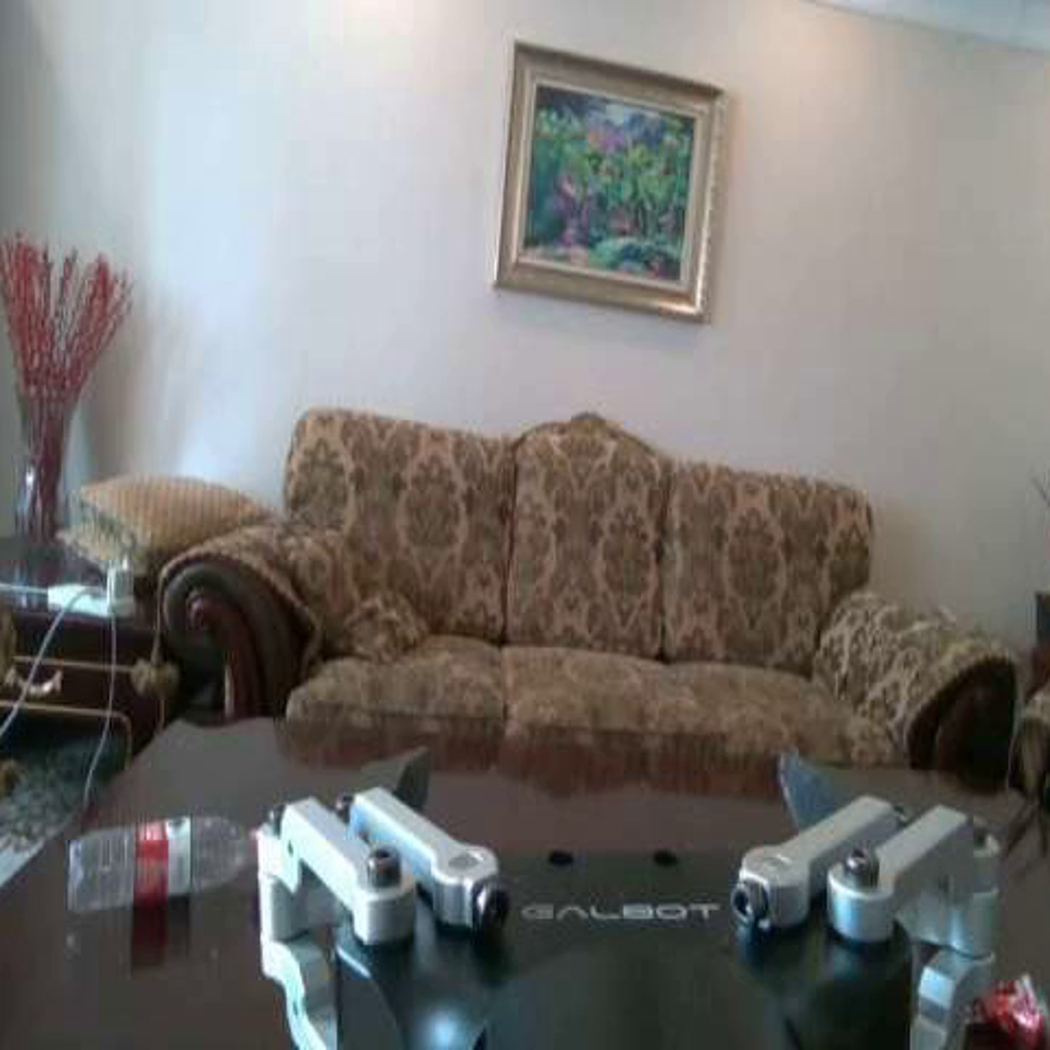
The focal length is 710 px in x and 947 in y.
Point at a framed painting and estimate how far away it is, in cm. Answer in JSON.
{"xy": [613, 143], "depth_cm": 261.8}
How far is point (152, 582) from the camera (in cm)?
198.5
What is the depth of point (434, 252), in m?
2.590
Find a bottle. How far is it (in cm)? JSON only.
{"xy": [152, 862], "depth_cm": 78.5}
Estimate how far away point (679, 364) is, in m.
2.718
